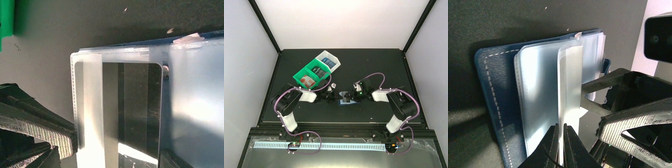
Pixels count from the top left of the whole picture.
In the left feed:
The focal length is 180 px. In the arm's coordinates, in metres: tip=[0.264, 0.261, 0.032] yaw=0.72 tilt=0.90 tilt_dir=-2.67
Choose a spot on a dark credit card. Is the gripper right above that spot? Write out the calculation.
Dark credit card: at (136, 117)
Going straight down, the gripper lands at: (122, 151)
Gap right in the picture ≈ 0.006 m
Gap up in the picture ≈ 0.022 m
Picture right, in the arm's axes = (cos(yaw), sin(yaw)) = (cos(0.72), sin(0.72)) = (0.752, 0.659)
Picture up, in the arm's axes = (-sin(yaw), cos(yaw)) = (-0.659, 0.752)
Move = gap right × picture right + gap up × picture up = 0.006 × (0.752, 0.659) + 0.022 × (-0.659, 0.752) = (-0.010, 0.020) m
Goal = tip + move = (0.264, 0.261) + (-0.010, 0.020) = (0.254, 0.281) m
Length of the move = √((-0.010)² + 0.020²) = 0.022 m
Lined up (within 0.02 m)? 0.022 ≥ 0.02, so no
